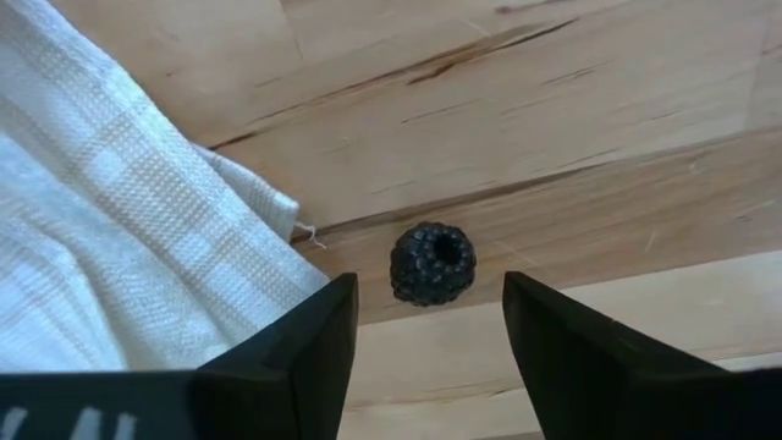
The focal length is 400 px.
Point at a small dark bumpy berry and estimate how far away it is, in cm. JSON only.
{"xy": [433, 254], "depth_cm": 10.4}
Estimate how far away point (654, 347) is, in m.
0.06
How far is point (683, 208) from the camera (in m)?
0.11
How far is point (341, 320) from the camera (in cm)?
8.4
